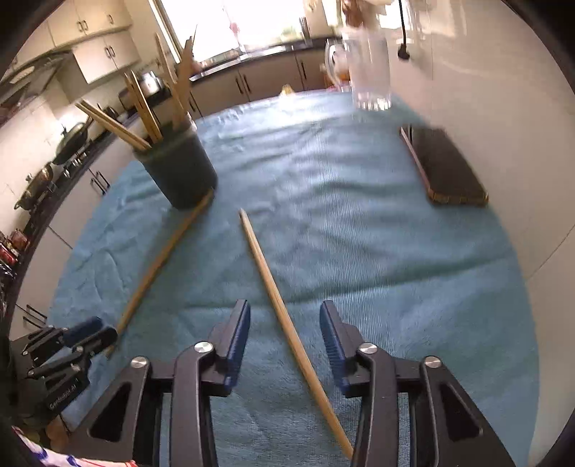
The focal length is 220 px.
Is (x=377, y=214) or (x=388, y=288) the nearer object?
(x=388, y=288)

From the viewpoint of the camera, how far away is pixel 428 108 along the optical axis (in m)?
0.392

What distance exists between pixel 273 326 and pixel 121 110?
2.106 meters

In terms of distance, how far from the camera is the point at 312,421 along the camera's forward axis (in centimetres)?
11.0

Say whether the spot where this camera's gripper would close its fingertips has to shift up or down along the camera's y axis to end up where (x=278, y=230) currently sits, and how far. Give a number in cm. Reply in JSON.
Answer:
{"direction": "up", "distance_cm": 5.3}

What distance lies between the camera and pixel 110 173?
930 millimetres

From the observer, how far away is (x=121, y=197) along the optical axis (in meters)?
0.367

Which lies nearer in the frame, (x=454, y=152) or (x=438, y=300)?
(x=438, y=300)

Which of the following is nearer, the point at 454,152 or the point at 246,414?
the point at 246,414

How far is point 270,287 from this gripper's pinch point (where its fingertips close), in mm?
45

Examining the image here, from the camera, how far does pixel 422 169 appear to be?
20.4cm

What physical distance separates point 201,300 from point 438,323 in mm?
194

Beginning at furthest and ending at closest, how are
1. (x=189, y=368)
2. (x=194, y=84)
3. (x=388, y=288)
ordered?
(x=194, y=84)
(x=388, y=288)
(x=189, y=368)

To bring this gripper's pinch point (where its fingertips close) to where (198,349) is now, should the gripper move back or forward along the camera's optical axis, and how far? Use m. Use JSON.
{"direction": "back", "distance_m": 0.055}

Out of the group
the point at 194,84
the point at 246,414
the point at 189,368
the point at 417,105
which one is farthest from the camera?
the point at 194,84

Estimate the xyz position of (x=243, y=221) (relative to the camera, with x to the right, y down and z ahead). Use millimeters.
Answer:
(-41, -27, 223)

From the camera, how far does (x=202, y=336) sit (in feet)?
0.536

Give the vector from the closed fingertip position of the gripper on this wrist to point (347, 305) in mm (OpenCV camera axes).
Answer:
(45, 5, 23)

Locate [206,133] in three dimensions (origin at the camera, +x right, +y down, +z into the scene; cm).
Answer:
(-17.2, -25.5, 42.1)

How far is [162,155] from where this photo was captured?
0.198 m

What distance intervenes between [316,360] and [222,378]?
0.086m

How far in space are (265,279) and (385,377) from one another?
130 mm

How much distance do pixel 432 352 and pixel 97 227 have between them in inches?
21.27

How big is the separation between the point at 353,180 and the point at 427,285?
0.448ft

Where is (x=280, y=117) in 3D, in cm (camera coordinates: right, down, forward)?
(-0.7, -25.0, 37.0)

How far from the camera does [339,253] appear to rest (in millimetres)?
179

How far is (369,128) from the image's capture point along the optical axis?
286mm
